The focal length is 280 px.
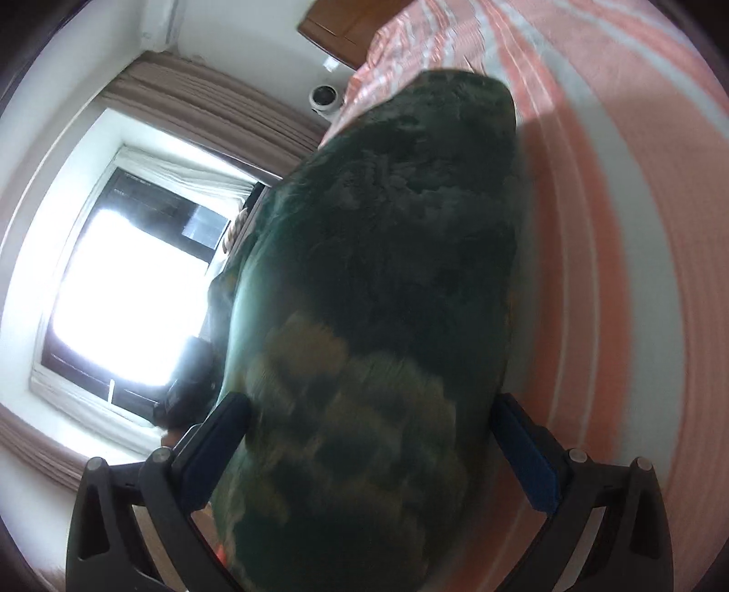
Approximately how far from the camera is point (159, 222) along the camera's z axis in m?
1.973

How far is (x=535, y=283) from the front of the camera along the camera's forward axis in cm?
12.2

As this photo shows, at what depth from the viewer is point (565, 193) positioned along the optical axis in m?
0.119

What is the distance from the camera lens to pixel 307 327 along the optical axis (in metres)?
0.101

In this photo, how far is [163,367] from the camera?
6.630 ft

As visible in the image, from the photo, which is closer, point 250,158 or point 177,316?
point 250,158

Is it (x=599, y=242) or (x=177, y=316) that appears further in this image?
(x=177, y=316)

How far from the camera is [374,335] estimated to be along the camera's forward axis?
10.0cm

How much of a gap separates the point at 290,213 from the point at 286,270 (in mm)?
27

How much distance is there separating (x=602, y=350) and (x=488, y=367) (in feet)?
0.171

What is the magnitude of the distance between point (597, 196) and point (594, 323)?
0.072m

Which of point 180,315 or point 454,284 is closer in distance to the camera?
point 454,284

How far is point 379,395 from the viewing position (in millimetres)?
93

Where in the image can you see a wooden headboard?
[341,27]

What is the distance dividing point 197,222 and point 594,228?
109.86 inches

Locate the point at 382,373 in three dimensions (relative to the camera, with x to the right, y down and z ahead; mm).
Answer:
(4, 21, 96)

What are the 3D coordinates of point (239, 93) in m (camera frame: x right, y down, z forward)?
(-0.982, -1.667, 1.472)

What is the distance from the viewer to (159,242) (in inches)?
78.55
